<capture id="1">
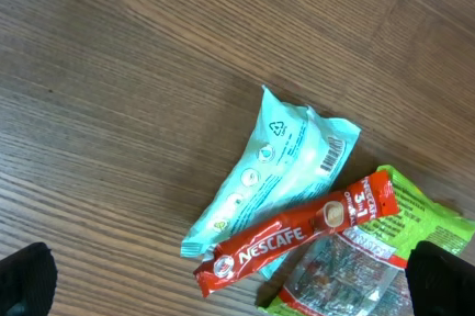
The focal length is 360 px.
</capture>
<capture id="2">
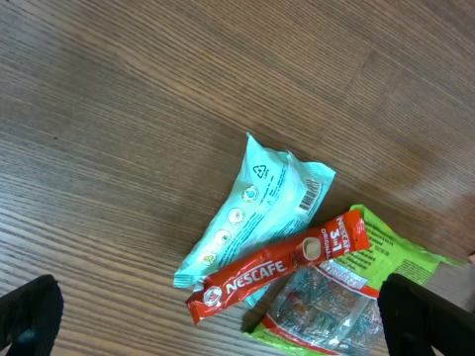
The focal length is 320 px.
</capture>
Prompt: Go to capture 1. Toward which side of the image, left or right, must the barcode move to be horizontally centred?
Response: Left

